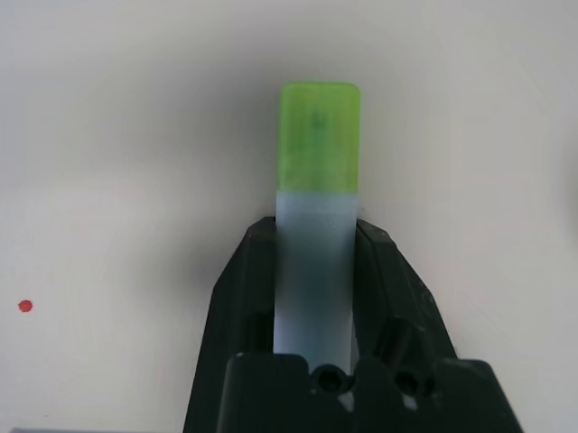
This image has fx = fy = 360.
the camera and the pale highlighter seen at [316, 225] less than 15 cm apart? yes
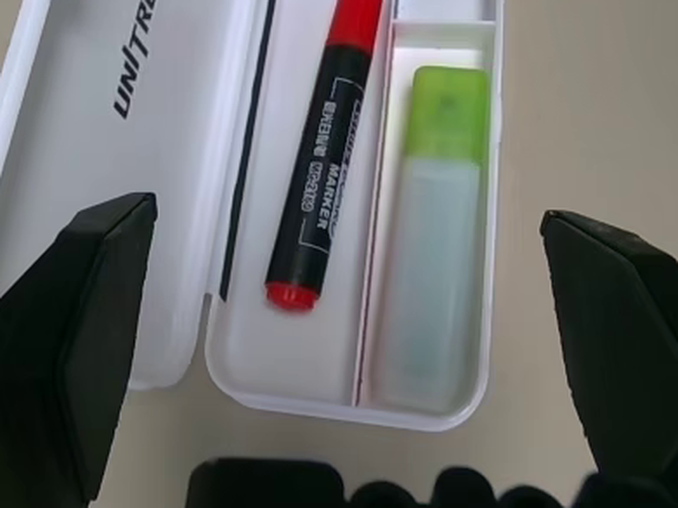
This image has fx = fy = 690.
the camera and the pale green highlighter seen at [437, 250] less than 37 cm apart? yes
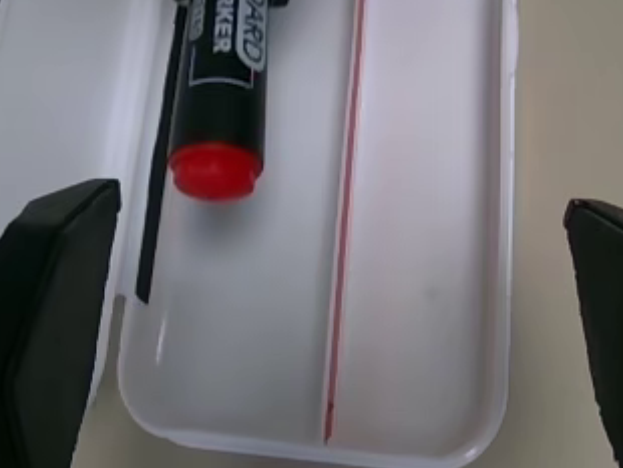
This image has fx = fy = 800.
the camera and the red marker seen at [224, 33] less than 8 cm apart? no
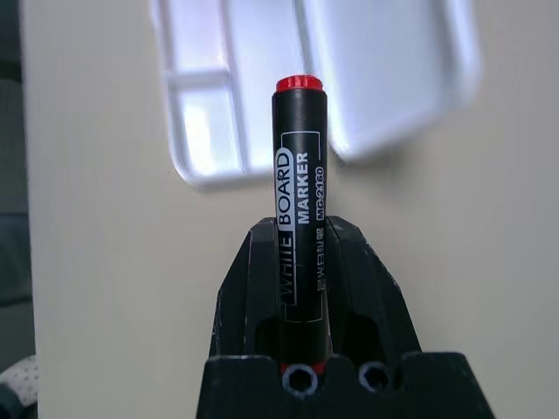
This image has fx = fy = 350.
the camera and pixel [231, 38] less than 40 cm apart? yes
